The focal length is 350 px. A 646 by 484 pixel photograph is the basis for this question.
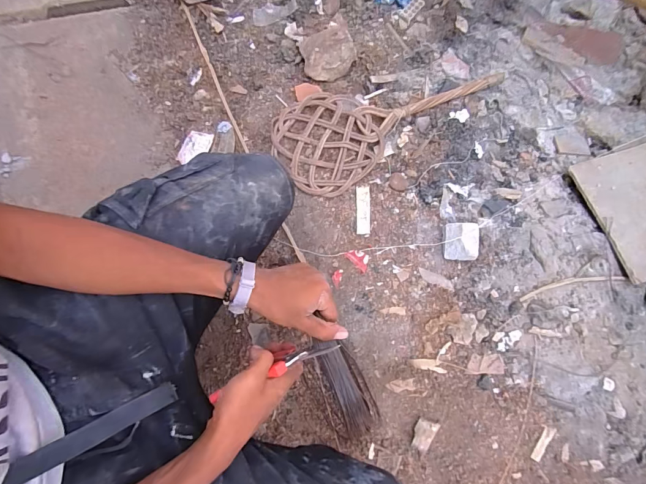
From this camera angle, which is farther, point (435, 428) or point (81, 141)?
point (81, 141)

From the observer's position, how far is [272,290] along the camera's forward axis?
41.0 centimetres

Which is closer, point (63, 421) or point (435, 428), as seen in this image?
point (63, 421)

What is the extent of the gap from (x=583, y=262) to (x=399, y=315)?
38.7 centimetres

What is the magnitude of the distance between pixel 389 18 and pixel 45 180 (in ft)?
2.835

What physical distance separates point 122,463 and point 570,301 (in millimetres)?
770

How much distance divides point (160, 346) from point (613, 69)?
1.136m

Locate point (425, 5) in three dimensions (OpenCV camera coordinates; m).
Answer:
(0.254, -0.586, 0.870)

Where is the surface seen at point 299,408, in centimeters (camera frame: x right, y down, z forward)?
(-4.4, 32.1, 66.2)

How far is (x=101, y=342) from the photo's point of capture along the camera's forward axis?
38.9 cm

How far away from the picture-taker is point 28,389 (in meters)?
0.353

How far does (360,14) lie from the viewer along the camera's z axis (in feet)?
2.863

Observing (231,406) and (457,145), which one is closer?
(231,406)

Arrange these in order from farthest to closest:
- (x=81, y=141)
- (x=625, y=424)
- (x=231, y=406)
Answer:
(x=81, y=141), (x=625, y=424), (x=231, y=406)

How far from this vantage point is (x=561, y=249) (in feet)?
2.266

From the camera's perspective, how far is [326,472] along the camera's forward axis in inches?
16.59

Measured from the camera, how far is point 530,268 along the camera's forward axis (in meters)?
0.687

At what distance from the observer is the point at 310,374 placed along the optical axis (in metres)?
0.672

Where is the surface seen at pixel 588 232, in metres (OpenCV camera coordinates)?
(0.543, -0.020, 0.704)

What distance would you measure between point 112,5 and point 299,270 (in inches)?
35.09

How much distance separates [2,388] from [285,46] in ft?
2.666

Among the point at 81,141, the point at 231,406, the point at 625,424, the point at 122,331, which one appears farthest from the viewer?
the point at 81,141

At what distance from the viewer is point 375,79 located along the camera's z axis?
79.5cm
